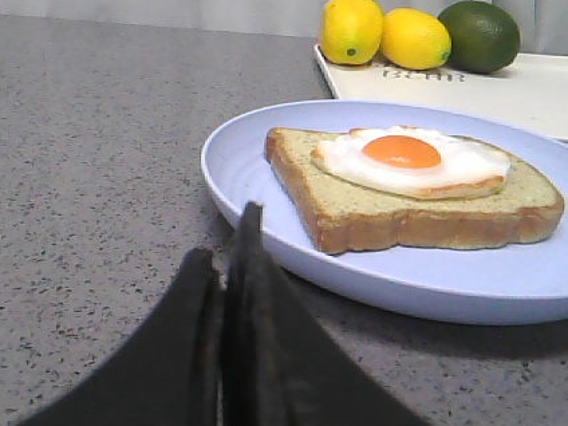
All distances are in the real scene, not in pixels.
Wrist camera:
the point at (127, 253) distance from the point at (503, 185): 8 inches
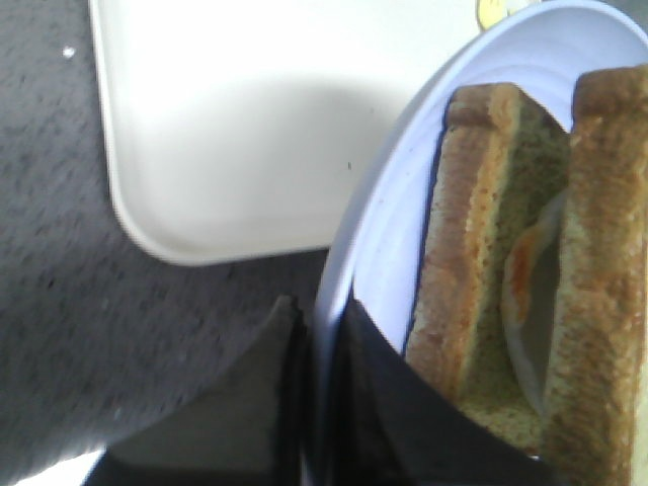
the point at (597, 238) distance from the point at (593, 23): 3 inches
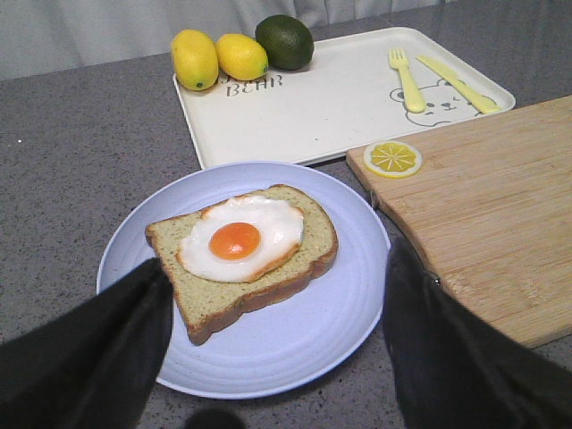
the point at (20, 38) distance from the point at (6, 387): 27 inches
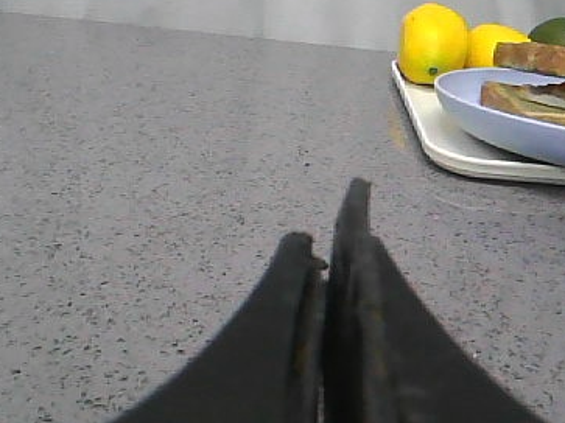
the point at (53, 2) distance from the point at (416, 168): 18 inches
